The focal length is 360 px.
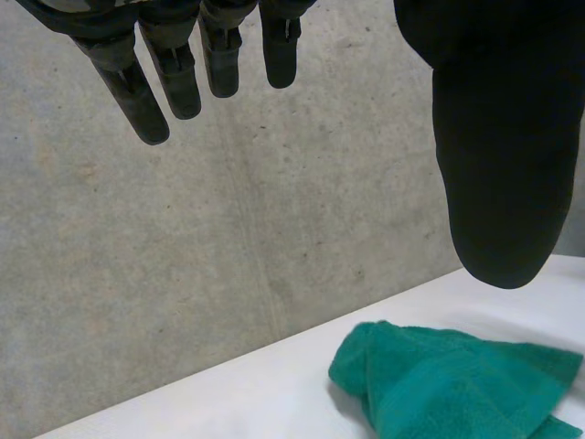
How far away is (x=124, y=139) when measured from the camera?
628mm

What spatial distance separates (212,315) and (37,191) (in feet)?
1.200

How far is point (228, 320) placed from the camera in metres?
0.696

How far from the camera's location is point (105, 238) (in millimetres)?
621

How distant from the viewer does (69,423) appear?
603 mm

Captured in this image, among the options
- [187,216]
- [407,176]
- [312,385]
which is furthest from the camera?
[407,176]

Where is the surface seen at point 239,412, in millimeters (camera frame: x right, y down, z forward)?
(-79, 277, 519)

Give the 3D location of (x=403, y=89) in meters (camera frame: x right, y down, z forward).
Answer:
(0.253, -0.306, 0.819)

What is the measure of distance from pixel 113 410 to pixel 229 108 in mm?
578

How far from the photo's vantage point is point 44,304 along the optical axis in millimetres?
592

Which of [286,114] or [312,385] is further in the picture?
[286,114]

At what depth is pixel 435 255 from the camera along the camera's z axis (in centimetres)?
86.0

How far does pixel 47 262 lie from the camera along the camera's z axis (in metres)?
0.592

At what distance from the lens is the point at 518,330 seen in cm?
56.0

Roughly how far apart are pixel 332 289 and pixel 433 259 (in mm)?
275

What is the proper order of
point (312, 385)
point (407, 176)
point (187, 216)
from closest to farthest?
point (312, 385) < point (187, 216) < point (407, 176)

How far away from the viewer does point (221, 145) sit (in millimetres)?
685

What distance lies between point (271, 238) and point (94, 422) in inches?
17.13

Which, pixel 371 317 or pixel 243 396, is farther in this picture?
pixel 371 317

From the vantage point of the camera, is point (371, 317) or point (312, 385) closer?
point (312, 385)

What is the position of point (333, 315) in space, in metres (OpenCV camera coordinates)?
(0.086, 0.199, 0.772)

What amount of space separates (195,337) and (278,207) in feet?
0.971

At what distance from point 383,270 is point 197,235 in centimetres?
41.6
